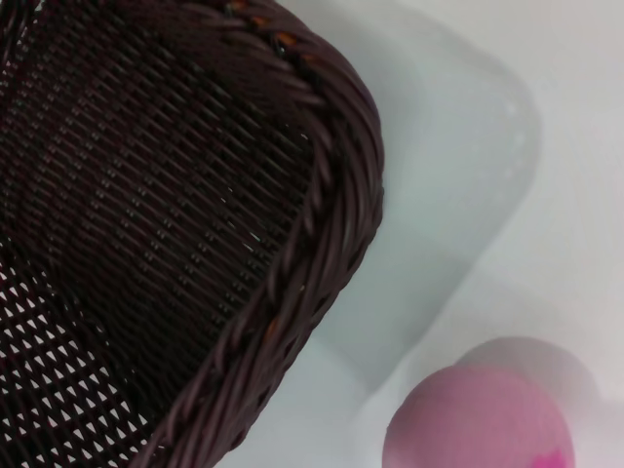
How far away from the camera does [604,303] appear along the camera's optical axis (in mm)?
213

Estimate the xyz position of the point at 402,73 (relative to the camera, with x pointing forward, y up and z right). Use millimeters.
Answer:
(251, 69, 35)

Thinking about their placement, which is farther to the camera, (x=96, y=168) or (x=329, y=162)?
(x=96, y=168)

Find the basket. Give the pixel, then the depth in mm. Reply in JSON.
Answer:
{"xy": [175, 224], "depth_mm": 271}

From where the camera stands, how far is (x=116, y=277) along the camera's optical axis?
0.282 metres

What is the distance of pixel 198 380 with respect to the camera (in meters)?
0.154

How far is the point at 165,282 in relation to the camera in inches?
10.66

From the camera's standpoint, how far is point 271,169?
260 millimetres

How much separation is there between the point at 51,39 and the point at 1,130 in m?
0.055

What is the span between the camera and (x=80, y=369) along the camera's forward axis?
0.867 feet

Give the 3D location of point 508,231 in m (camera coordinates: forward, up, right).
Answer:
(0.228, 0.001, 0.073)

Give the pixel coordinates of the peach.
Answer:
[477, 424]

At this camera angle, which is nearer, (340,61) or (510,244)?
(340,61)

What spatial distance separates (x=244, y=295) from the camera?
0.841ft

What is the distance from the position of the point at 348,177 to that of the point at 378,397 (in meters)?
0.128

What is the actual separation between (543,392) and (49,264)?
236 millimetres

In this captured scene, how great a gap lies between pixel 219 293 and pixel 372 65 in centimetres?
12.0

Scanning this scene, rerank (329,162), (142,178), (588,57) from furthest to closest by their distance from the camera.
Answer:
1. (142,178)
2. (588,57)
3. (329,162)

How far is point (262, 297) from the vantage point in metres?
0.149
